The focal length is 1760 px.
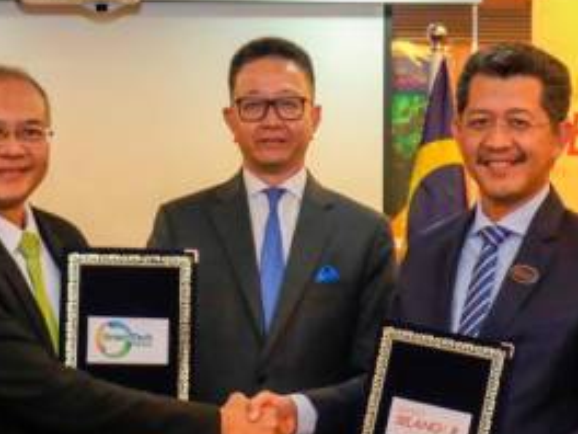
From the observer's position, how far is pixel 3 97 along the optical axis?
3.86 metres

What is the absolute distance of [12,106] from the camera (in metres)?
3.86

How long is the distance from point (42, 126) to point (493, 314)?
108cm

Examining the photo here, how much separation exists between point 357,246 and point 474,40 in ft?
12.3

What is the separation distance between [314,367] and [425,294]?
55 cm

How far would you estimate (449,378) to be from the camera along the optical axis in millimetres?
3502

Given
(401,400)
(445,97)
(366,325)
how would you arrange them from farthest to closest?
(445,97) → (366,325) → (401,400)

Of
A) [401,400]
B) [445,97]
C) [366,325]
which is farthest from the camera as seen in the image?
[445,97]

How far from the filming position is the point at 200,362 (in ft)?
13.8

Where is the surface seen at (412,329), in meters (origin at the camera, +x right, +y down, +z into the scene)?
(0.25, 0.23, 3.52)

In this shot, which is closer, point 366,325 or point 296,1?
point 366,325

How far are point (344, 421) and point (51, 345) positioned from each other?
2.38 feet

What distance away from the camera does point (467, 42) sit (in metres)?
7.88

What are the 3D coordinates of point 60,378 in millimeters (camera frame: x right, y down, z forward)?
(-475, 334, 3635)

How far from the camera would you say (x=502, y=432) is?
3555 millimetres

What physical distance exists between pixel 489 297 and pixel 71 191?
4.31 meters

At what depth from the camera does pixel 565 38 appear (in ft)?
23.9

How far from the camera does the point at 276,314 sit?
4.23m

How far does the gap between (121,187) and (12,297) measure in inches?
160

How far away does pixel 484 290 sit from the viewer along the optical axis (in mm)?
3665

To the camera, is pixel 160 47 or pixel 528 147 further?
pixel 160 47

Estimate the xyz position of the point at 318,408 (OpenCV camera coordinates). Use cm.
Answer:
(7, 44, 401)
